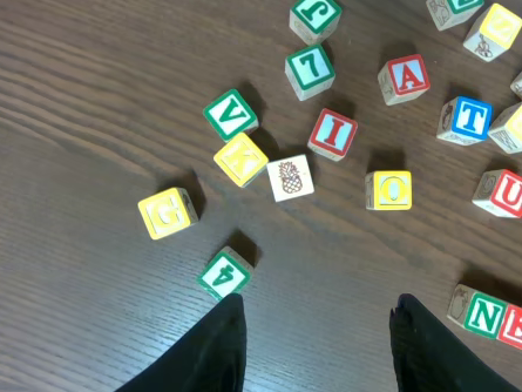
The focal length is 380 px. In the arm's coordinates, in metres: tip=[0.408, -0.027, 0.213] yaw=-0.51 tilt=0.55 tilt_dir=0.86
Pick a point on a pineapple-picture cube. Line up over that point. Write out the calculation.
Pineapple-picture cube: at (291, 178)
Going straight down, the gripper lands at: (282, 244)
Gap right in the image ≈ 0.005 m
Gap up in the image ≈ 0.052 m
Image right, in the arm's axes = (cos(yaw), sin(yaw)) = (cos(-0.51), sin(-0.51)) = (0.873, -0.488)
Image up, in the arm's axes = (-sin(yaw), cos(yaw)) = (0.488, 0.873)
Move = gap right × image right + gap up × image up = 0.005 × (0.873, -0.488) + 0.052 × (0.488, 0.873) = (0.030, 0.043) m
Goal = tip + move = (0.408, -0.027) + (0.030, 0.043) = (0.438, 0.016) m
Distance to move = √(0.030² + 0.043²) = 0.052 m
Lined up to begin with (within 0.02 m)? 0.052 ≥ 0.02, so no
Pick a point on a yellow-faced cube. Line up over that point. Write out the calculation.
Yellow-faced cube: at (241, 159)
Going straight down, the gripper lands at: (282, 244)
Gap right in the image ≈ -0.032 m
Gap up in the image ≈ 0.066 m
Image right, in the arm's axes = (cos(yaw), sin(yaw)) = (cos(-0.51), sin(-0.51)) = (0.873, -0.488)
Image up, in the arm's axes = (-sin(yaw), cos(yaw)) = (0.488, 0.873)
Move = gap right × image right + gap up × image up = -0.032 × (0.873, -0.488) + 0.066 × (0.488, 0.873) = (0.004, 0.073) m
Goal = tip + move = (0.408, -0.027) + (0.004, 0.073) = (0.412, 0.046) m
Distance to move = √(0.004² + 0.073²) = 0.073 m
Lined up to begin with (within 0.02 m)? 0.073 ≥ 0.02, so no
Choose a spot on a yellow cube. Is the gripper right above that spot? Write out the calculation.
Yellow cube: at (520, 127)
Going straight down, the gripper lands at: (282, 244)
Gap right in the image ≈ 0.189 m
Gap up in the image ≈ 0.097 m
Image right, in the arm's axes = (cos(yaw), sin(yaw)) = (cos(-0.51), sin(-0.51)) = (0.873, -0.488)
Image up, in the arm's axes = (-sin(yaw), cos(yaw)) = (0.488, 0.873)
Move = gap right × image right + gap up × image up = 0.189 × (0.873, -0.488) + 0.097 × (0.488, 0.873) = (0.212, -0.008) m
Goal = tip + move = (0.408, -0.027) + (0.212, -0.008) = (0.620, -0.035) m
Distance to move = √(0.212² + (-0.008)²) = 0.212 m
Lined up (within 0.02 m)? 0.212 ≥ 0.02, so no
